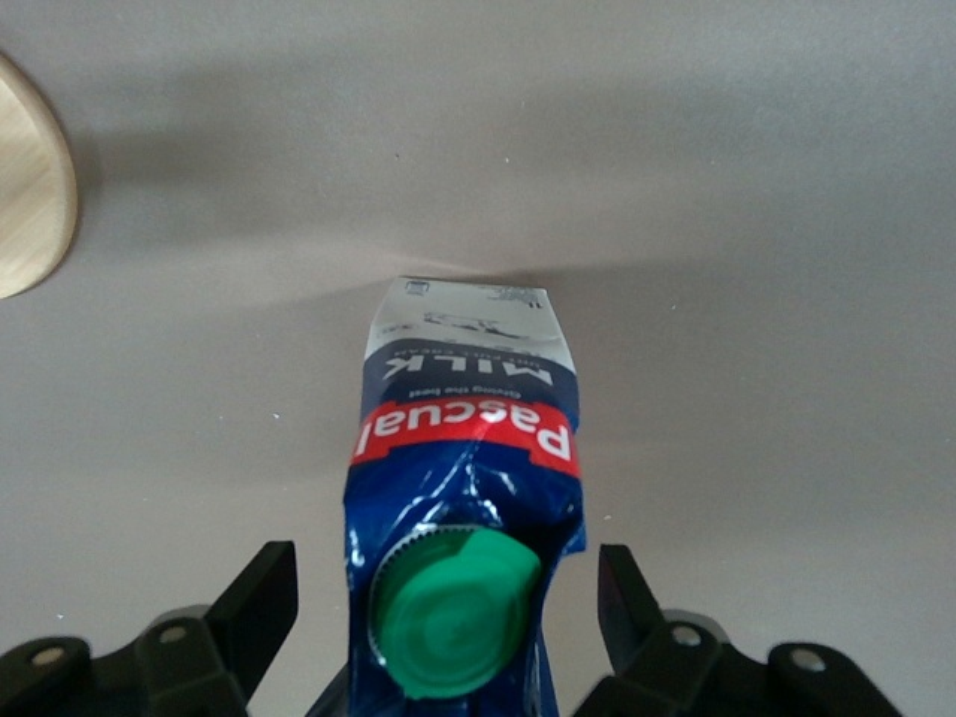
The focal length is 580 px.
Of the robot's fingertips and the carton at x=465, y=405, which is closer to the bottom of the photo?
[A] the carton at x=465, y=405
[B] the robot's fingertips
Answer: B
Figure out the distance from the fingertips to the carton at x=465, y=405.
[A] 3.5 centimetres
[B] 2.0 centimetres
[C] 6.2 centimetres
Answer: C
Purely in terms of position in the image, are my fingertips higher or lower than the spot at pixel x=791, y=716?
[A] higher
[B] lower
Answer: A
